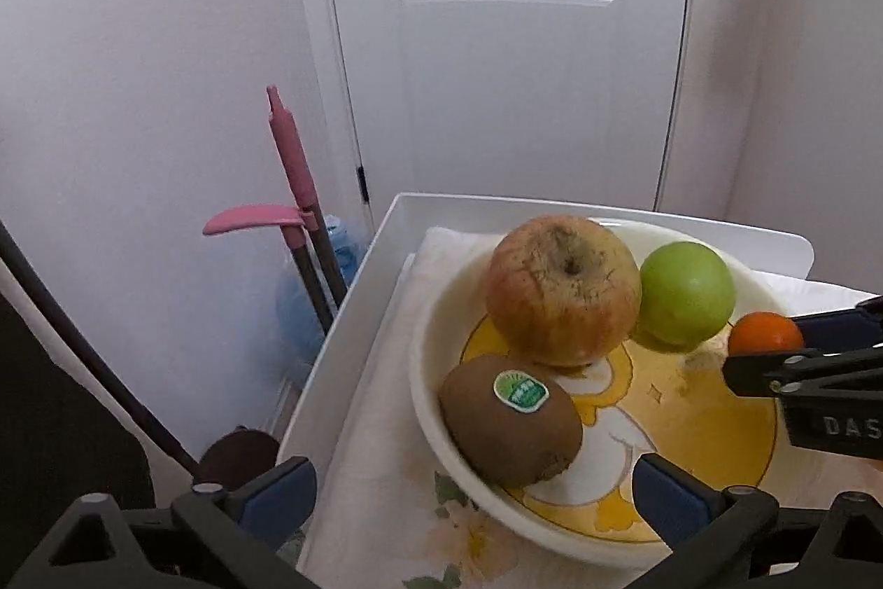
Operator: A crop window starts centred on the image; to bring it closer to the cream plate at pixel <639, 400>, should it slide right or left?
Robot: Right
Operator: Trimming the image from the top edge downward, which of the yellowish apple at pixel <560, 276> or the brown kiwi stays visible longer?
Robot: The brown kiwi
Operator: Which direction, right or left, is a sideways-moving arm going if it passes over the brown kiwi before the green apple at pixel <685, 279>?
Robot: Right
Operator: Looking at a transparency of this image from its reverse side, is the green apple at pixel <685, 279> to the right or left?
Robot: Left
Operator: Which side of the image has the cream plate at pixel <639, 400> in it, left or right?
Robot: Right
